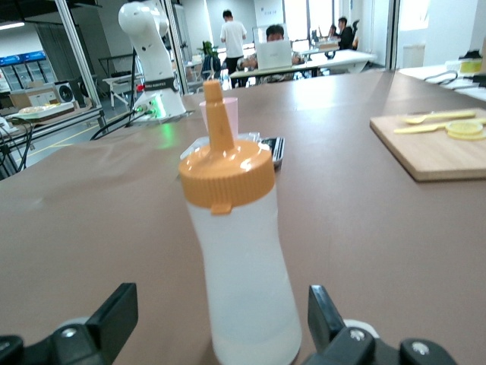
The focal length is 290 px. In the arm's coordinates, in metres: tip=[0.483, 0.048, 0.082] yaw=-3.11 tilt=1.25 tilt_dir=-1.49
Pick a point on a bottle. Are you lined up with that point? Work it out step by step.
Bottle: at (226, 175)
Spot straight below the gripper: (240, 350)
Error right in the image ≈ 0.013 m (measured parallel to the ground, though from here the point appears left of the landing spot)
Error up in the image ≈ 0.007 m
Image right, in the arm's axes = (cos(yaw), sin(yaw)) = (cos(-3.11), sin(-3.11)) = (-1.000, -0.032)
Image up, in the arm's axes = (-sin(yaw), cos(yaw)) = (0.032, -1.000)
Move = error right × image right + error up × image up = 0.013 × (-1.000, -0.032) + 0.007 × (0.032, -1.000) = (-0.013, -0.007) m
New position = tip + move = (0.483, 0.048) + (-0.013, -0.007) = (0.470, 0.041) m
Length of the move = √((-0.013)² + (-0.007)²) = 0.015 m
Lined up (within 0.02 m)? 0.015 < 0.02, so yes
